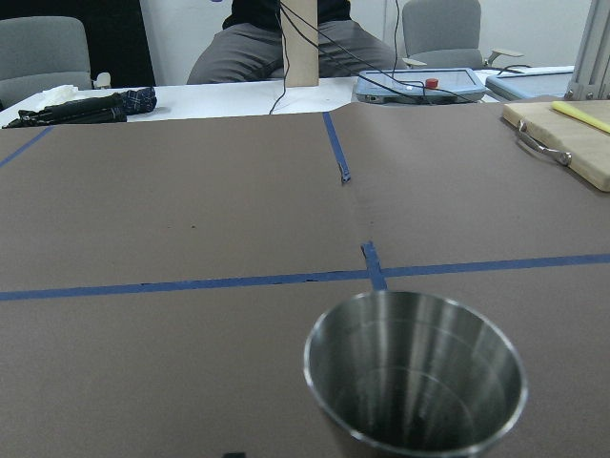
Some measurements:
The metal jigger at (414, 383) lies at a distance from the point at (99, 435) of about 6.2 in.
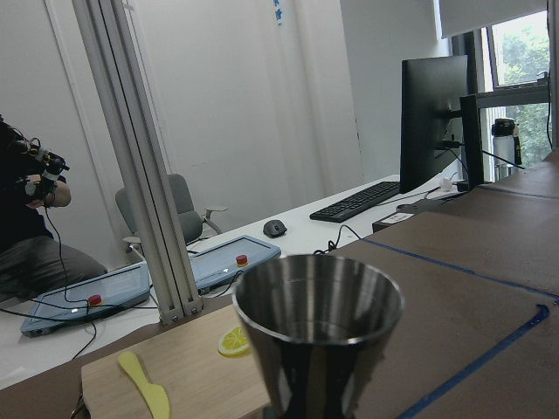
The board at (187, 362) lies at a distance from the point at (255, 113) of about 97.2 in.
